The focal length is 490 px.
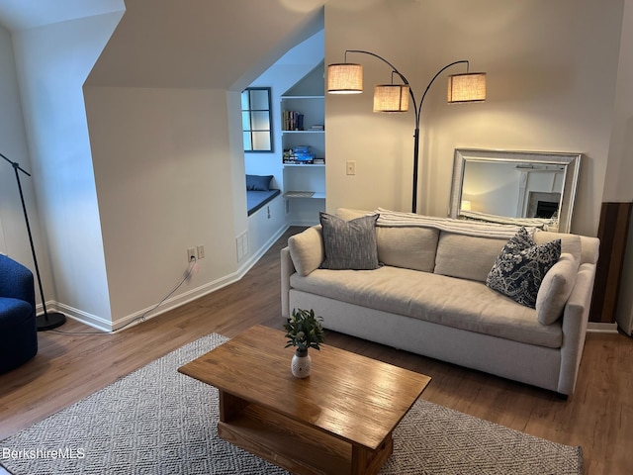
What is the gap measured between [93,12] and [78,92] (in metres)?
0.51

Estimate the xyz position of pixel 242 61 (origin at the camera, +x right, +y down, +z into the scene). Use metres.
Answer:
(-0.58, -1.39, 3.86)

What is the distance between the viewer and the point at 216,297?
163 inches

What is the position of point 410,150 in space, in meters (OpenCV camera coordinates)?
(0.76, -0.70, 3.92)

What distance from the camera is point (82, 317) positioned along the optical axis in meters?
3.67

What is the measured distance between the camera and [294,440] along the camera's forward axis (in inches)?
85.7

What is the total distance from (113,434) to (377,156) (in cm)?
270

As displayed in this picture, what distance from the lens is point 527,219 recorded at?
351 centimetres

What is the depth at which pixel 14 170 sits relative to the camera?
353cm

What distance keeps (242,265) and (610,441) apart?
3.30m

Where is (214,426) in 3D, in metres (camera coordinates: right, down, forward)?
(-0.51, 0.94, 2.44)

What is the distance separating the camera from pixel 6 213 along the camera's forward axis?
351 cm

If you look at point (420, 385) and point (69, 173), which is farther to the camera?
point (69, 173)

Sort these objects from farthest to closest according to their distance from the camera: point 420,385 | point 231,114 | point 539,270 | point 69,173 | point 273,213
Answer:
point 273,213
point 231,114
point 69,173
point 539,270
point 420,385

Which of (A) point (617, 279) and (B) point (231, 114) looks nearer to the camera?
(A) point (617, 279)

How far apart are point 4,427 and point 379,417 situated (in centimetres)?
191

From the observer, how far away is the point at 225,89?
412 cm

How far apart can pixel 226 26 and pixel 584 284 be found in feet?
9.07

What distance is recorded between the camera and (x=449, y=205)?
152 inches

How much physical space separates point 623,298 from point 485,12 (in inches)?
87.8

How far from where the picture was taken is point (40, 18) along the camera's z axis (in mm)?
3109

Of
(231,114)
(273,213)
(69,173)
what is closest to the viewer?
(69,173)

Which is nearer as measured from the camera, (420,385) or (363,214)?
(420,385)
